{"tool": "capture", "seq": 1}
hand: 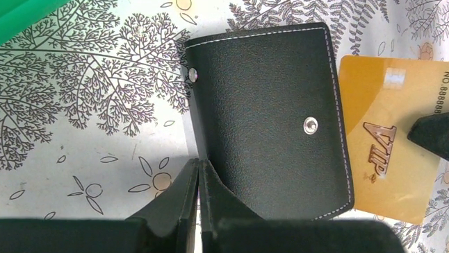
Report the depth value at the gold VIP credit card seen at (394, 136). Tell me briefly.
160mm or so.

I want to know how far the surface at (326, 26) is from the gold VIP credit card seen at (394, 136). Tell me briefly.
Around 67mm, point to point.

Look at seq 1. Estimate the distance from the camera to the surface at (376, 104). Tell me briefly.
Somewhere near 160mm.

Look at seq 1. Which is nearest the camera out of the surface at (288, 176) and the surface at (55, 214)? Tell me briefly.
Looks like the surface at (55, 214).

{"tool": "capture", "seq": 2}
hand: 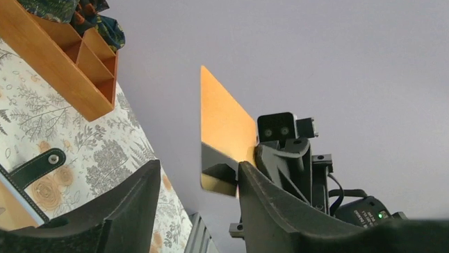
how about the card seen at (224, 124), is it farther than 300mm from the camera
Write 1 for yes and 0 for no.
0

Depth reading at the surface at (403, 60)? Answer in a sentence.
It's roughly 698mm from the lens.

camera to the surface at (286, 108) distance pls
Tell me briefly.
722mm, roughly.

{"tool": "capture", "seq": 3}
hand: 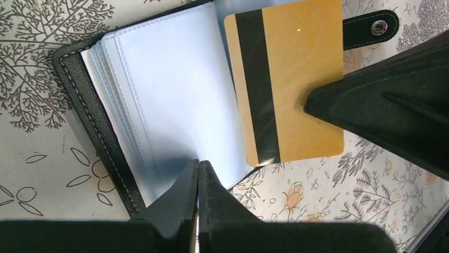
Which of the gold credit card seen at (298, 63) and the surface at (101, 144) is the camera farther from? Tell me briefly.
the gold credit card seen at (298, 63)

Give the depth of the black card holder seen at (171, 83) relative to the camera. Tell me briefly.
136mm, roughly.

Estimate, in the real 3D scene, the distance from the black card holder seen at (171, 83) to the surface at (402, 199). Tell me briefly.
Somewhere around 296mm.

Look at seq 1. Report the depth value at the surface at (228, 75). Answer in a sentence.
I'd say 140mm.

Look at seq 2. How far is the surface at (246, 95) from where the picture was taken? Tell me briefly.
Close to 719mm.

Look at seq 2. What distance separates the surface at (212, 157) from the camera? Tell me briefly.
Maybe 126mm.

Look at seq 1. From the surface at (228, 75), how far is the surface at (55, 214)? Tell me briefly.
approx 97mm

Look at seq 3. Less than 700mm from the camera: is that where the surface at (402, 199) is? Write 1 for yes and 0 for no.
1

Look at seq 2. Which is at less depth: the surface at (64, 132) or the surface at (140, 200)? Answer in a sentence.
The surface at (140, 200) is closer to the camera.

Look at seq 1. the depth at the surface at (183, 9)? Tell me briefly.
Estimated at 149mm.

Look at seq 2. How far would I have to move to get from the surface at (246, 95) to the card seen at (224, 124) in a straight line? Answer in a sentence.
The distance is about 583mm.

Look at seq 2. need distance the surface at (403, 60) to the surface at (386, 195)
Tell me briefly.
Close to 323mm.

